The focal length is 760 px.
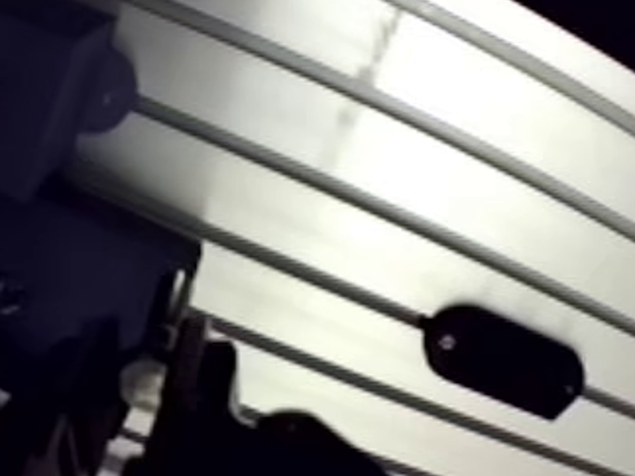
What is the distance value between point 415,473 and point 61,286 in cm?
24.9

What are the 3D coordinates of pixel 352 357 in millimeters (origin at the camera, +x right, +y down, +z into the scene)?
(20, 67, 422)

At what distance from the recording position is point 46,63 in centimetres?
28.4

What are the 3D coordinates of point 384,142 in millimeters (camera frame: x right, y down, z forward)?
(33, -47, 370)

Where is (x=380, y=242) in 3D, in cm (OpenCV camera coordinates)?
(3.3, 0.3, 39.3)

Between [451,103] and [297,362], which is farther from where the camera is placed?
[297,362]

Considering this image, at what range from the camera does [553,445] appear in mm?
451

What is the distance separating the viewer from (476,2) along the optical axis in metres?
0.340

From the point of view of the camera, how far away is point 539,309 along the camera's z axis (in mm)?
410

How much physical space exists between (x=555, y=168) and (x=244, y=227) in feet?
0.536

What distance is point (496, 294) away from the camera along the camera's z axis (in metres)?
0.405

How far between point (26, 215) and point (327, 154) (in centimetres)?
16.1

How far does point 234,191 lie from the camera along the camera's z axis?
38.1 centimetres

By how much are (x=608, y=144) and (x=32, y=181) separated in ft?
0.917

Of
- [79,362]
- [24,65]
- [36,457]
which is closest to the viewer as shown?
[36,457]

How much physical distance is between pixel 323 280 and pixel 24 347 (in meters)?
0.178

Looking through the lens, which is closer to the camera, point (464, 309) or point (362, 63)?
point (362, 63)

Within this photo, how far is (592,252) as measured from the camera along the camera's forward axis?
0.394 meters

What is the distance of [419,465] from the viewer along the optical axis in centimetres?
45.6

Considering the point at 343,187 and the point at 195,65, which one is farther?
the point at 343,187

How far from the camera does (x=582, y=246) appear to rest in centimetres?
39.2

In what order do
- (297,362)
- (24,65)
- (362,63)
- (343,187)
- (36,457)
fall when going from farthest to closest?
(297,362) > (343,187) > (362,63) > (24,65) > (36,457)

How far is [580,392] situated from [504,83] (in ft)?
0.610
